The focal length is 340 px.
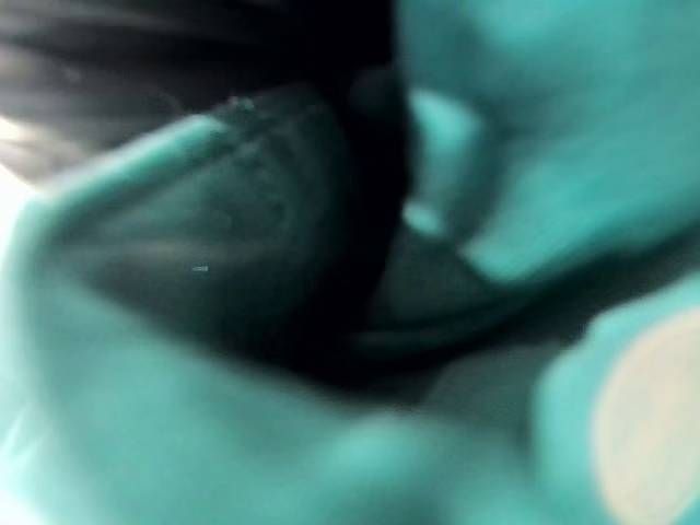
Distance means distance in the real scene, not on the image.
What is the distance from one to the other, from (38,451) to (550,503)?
0.195ft

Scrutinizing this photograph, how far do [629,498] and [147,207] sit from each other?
7.9 centimetres

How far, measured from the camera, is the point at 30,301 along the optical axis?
4.7cm

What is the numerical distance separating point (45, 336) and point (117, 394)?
1.2 cm

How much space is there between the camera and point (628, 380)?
0.147 ft

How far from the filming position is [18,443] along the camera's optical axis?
3.9cm

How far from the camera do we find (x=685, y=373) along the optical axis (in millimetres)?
42

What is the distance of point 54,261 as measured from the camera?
50 millimetres

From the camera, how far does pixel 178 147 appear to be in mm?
64

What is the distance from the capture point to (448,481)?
1.66 inches

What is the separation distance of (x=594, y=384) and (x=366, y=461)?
0.106 ft

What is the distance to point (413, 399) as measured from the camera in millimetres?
64

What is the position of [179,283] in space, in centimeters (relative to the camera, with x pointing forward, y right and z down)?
(7.3, -3.2, 0.1)

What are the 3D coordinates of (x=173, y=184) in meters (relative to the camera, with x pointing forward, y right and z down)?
(0.063, -0.029, -0.017)

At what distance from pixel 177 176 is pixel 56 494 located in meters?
0.050

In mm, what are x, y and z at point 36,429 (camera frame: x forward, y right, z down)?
(40, -35, 18)

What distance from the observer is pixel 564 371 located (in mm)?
51

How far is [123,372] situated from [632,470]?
0.064m
